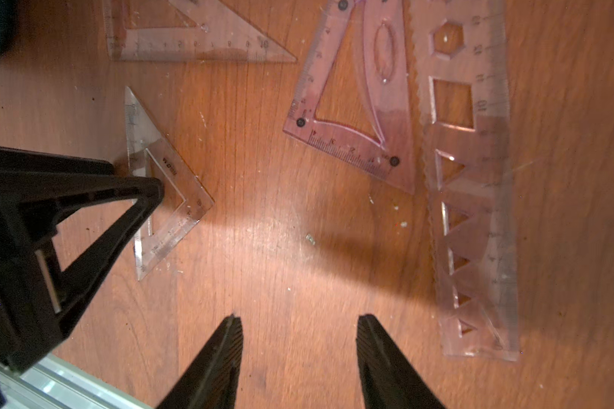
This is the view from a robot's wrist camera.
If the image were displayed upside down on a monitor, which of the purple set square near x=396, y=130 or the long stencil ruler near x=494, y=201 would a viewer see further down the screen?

The purple set square.

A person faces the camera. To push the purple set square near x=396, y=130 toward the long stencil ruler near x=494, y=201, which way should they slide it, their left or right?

Left.

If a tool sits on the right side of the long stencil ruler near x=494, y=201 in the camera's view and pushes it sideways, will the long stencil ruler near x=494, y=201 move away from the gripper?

No.

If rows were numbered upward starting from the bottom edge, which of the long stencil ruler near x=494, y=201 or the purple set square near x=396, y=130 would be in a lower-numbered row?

The long stencil ruler.

